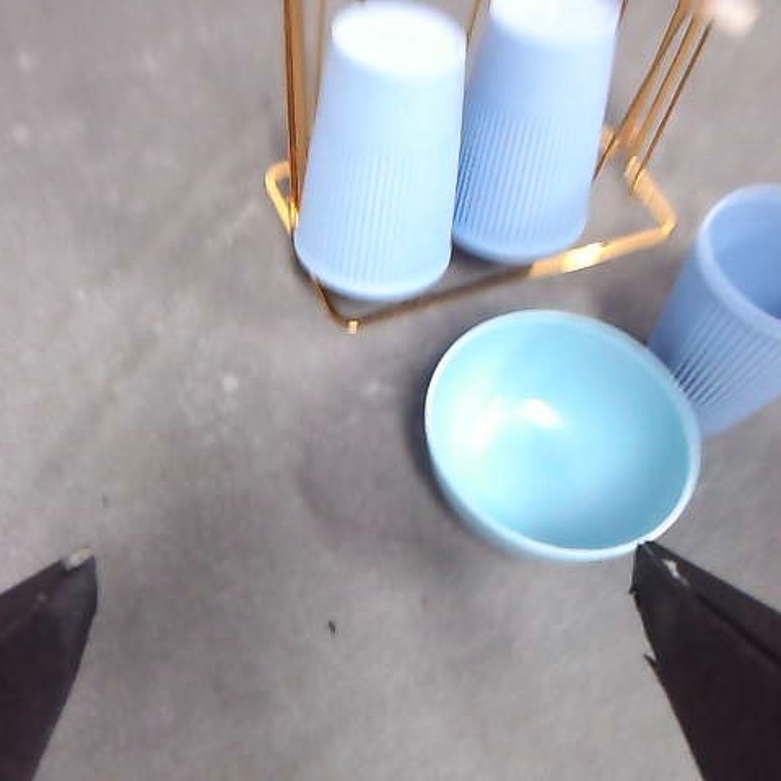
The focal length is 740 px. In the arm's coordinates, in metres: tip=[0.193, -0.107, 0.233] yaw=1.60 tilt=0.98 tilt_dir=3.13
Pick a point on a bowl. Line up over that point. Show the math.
Bowl: at (562, 431)
Where the gripper would land: (341, 776)
Offset right in the picture ≈ 0.110 m
Offset up in the picture ≈ 0.153 m
Picture right, in the arm's axes = (cos(yaw), sin(yaw)) = (cos(1.60), sin(1.60)) = (-0.029, 1.000)
Picture up, in the arm's axes = (-sin(yaw), cos(yaw)) = (-1.000, -0.029)
Move = offset right × picture right + offset up × picture up = 0.110 × (-0.029, 1.000) + 0.153 × (-1.000, -0.029) = (-0.156, 0.106) m
Target = tip + move = (0.193, -0.107) + (-0.156, 0.106) = (0.037, -0.001) m
Distance to move = √((-0.156)² + 0.106²) = 0.189 m
Lined up before the move (within 0.02 m)? 0.189 ≥ 0.02, so no
